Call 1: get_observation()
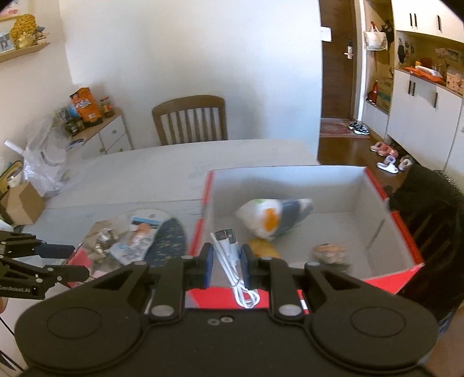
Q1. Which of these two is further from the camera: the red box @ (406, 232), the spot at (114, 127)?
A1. spot at (114, 127)

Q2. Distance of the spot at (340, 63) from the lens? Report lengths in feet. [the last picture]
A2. 7.1

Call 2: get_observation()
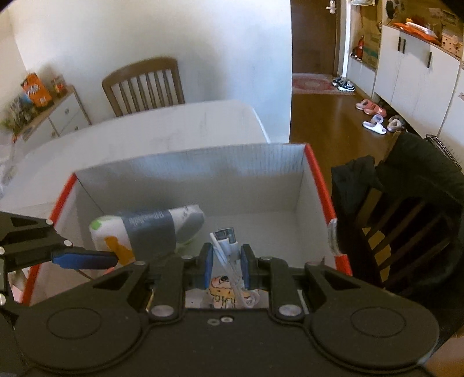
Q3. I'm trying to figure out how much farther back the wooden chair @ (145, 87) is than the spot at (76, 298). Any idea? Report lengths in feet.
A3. 3.2

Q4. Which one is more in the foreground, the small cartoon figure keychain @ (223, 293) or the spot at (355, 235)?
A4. small cartoon figure keychain @ (223, 293)

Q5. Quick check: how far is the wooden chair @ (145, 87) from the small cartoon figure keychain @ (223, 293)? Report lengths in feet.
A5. 3.9

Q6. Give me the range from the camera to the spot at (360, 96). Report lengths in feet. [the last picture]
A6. 6.5

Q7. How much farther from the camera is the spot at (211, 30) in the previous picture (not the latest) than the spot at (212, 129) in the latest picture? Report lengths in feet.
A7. 1.7

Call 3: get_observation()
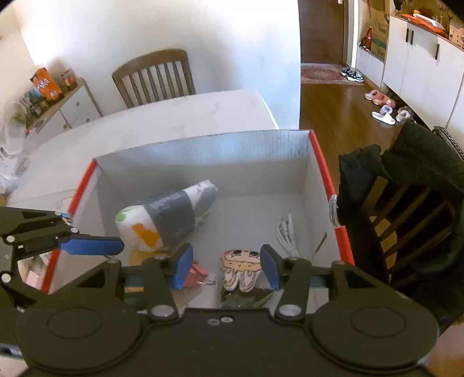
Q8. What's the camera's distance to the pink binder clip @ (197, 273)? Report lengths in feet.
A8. 0.7

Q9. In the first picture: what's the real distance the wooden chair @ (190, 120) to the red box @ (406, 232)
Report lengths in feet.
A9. 4.2

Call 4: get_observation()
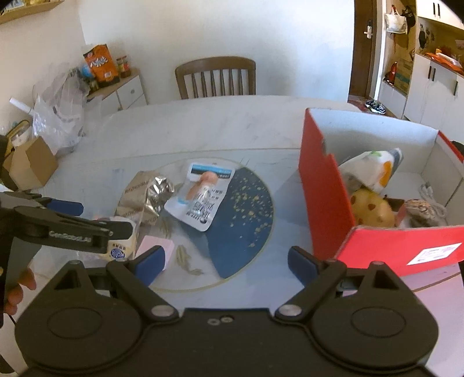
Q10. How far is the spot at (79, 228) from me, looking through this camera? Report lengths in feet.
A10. 0.4

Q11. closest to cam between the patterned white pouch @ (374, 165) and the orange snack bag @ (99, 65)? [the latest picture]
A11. patterned white pouch

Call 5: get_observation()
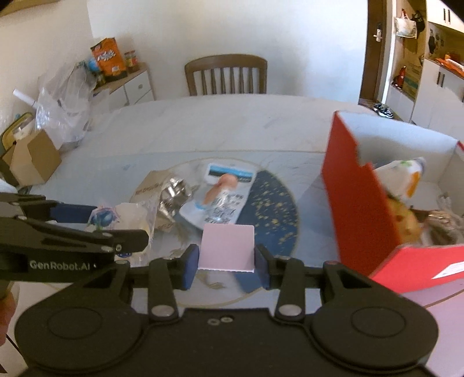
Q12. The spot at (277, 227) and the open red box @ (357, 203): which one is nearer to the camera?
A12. open red box @ (357, 203)

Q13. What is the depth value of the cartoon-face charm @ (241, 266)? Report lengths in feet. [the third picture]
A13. 0.7

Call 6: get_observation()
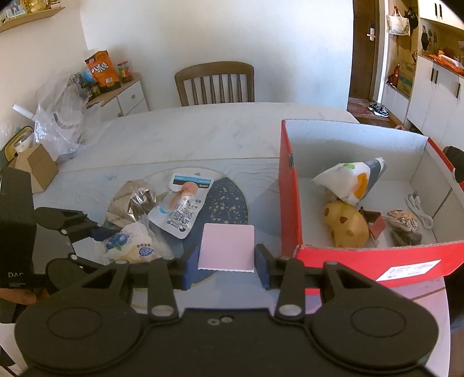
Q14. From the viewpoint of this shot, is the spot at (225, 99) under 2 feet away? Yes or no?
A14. no

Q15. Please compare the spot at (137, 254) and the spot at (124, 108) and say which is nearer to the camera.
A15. spot at (137, 254)

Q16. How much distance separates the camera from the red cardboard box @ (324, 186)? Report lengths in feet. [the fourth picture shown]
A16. 0.7

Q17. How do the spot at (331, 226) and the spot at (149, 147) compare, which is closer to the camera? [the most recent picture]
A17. spot at (331, 226)

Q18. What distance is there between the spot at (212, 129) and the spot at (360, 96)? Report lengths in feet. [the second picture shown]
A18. 8.1

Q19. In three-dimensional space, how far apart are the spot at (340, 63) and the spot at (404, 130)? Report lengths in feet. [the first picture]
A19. 4.2

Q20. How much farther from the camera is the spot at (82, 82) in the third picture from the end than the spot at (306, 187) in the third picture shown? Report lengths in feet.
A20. 1.0

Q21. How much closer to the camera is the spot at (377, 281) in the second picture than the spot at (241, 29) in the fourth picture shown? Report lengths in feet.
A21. 1.5

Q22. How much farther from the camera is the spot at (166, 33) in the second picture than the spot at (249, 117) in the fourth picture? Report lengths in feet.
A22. 1.1

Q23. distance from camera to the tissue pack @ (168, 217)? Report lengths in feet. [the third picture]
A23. 0.7

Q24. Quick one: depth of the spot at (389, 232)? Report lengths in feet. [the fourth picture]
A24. 0.4

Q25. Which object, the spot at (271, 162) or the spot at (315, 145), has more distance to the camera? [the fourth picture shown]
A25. spot at (271, 162)

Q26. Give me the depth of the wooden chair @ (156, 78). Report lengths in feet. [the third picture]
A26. 3.4

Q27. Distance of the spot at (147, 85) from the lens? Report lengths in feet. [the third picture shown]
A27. 3.5

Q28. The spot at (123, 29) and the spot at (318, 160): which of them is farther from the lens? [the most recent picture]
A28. spot at (123, 29)

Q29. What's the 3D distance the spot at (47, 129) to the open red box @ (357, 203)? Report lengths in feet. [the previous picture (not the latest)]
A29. 2.1

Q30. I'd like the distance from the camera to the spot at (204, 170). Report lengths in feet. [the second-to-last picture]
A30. 1.1

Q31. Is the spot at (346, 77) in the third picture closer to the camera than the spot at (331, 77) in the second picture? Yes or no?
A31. yes

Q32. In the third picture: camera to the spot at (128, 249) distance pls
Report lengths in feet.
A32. 0.9

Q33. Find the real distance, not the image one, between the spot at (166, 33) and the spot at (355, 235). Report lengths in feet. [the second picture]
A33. 3.9

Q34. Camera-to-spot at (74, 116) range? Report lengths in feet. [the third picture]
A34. 3.1

